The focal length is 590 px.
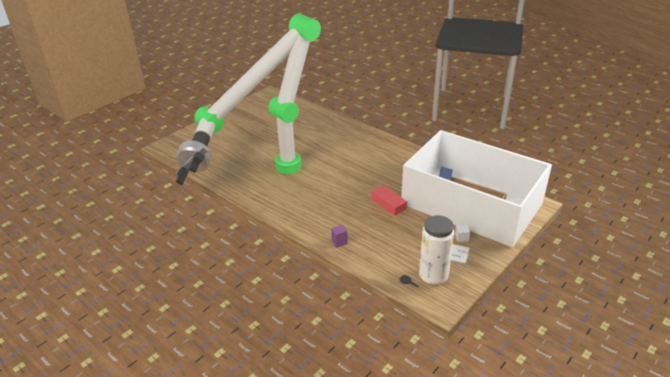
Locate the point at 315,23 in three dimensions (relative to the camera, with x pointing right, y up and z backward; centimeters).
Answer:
(-4.7, 40.9, -145.6)

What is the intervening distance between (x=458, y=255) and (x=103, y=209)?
1970 mm

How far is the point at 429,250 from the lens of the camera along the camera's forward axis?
1.22m

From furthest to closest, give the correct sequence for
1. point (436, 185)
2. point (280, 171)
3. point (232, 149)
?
point (232, 149) > point (280, 171) > point (436, 185)

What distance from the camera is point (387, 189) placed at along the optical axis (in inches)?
59.98

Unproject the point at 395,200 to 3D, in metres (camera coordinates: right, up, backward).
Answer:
(0.153, -0.029, -1.487)

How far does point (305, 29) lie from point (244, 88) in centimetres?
22.3

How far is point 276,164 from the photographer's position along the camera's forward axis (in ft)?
5.36

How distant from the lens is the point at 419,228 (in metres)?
1.44

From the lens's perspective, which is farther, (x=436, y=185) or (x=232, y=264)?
(x=232, y=264)

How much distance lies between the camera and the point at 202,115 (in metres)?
1.56

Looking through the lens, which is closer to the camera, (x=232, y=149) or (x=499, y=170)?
(x=499, y=170)

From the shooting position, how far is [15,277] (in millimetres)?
2411

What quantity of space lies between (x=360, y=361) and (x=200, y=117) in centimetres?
102.4

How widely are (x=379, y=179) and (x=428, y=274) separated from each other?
410mm

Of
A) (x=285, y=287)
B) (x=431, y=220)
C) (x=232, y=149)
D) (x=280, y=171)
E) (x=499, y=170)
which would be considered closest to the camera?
(x=431, y=220)

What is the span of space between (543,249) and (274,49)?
1.55m

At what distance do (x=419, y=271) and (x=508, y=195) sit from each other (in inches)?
15.38

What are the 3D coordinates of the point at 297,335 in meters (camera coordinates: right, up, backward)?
(-0.137, -0.534, -2.134)

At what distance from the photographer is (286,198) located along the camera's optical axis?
154.5cm

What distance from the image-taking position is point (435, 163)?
1614mm

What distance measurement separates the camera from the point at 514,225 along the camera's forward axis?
4.391ft

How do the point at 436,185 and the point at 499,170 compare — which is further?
the point at 499,170
